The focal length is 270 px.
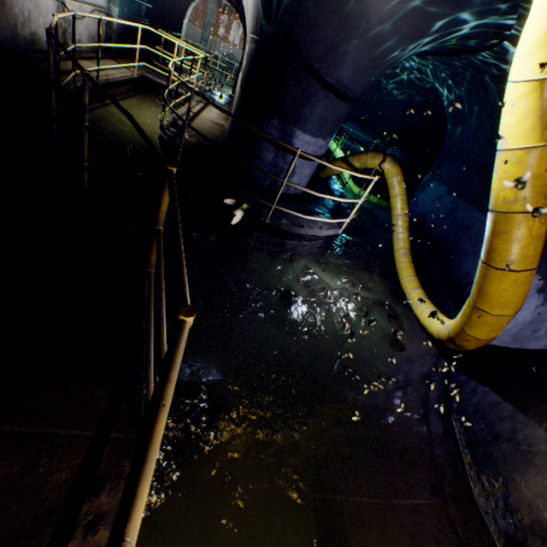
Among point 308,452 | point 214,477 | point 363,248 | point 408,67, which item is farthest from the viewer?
point 408,67

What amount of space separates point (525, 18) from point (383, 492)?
601 centimetres

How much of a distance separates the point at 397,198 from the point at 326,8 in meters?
4.20

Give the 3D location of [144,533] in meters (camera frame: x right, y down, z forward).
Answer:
(-1.01, 2.03, 2.13)

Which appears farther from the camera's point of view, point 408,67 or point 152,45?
point 152,45

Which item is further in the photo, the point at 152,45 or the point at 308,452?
the point at 152,45

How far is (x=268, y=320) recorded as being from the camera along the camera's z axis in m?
4.36

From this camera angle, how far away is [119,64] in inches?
341

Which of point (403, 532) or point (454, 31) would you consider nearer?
point (403, 532)

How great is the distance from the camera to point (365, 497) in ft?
9.27

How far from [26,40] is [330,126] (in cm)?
697

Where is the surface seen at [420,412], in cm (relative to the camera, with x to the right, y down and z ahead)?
(194, 184, 362)

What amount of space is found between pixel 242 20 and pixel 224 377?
58.4 ft

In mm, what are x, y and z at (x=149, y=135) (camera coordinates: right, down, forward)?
(-3627, -4053, 8031)

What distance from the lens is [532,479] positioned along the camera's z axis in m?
2.37

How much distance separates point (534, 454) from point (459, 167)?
8542 mm

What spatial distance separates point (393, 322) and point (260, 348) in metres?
3.05

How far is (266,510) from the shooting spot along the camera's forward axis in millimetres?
2553

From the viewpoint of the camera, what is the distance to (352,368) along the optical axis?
4168mm

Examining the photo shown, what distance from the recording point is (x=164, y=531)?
86.0 inches

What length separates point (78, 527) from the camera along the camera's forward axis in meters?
1.37

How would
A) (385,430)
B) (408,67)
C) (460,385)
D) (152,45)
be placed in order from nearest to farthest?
1. (385,430)
2. (460,385)
3. (408,67)
4. (152,45)

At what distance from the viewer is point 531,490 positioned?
235 cm
